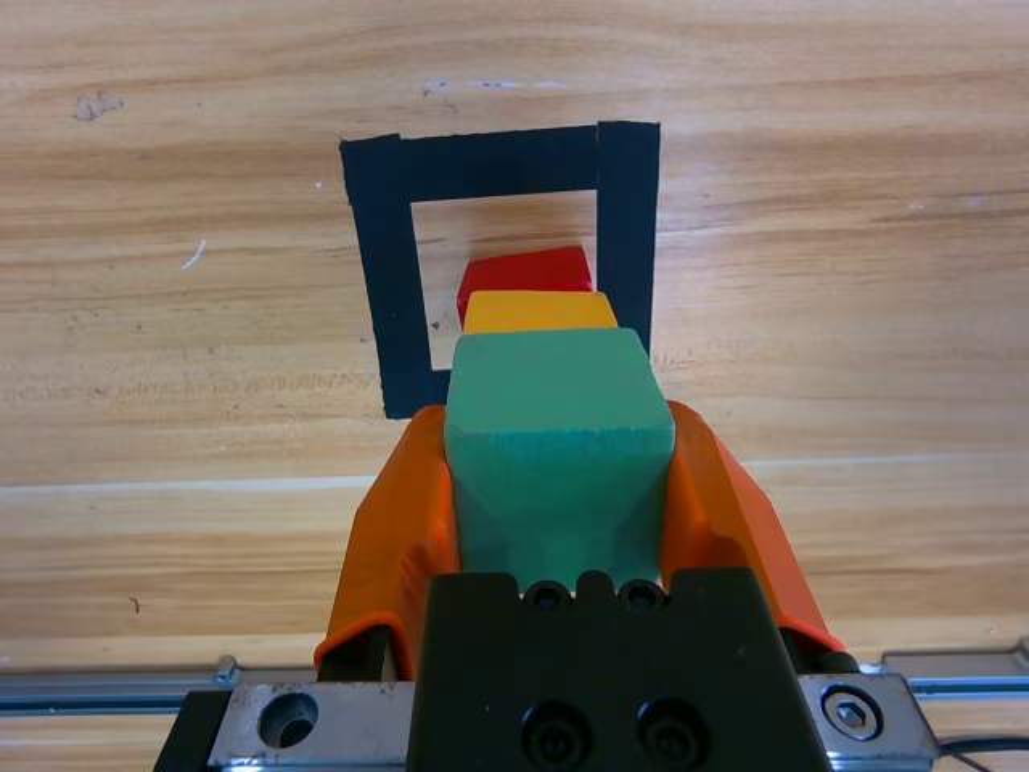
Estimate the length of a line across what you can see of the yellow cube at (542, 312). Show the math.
Actual size ≈ 3.9 cm
Endpoints: (465, 312), (613, 312)
Size in the image = 613 - 465 = 148 px
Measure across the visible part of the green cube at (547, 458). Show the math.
Actual size ≈ 3.9 cm
Endpoints: (451, 464), (671, 452)
Size in the image = sqrt((671 - 451)^2 + (464 - 452)^2) = 220 px
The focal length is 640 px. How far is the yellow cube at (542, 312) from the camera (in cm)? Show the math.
Distance = focal length * actual size / size in the image = 640 * 3.9 / 148 = 16.9 cm
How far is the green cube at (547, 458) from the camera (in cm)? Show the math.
Distance = focal length * actual size / size in the image = 640 * 3.9 / 220 = 11.3 cm
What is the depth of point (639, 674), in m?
0.066
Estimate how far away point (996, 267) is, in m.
0.217
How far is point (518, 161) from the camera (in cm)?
20.5
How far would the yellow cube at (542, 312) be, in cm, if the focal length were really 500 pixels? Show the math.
Distance = focal length * actual size / size in the image = 500 * 3.9 / 148 = 13.2 cm
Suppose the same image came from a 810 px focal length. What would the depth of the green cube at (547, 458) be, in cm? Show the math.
Distance = focal length * actual size / size in the image = 810 * 3.9 / 220 = 14.4 cm
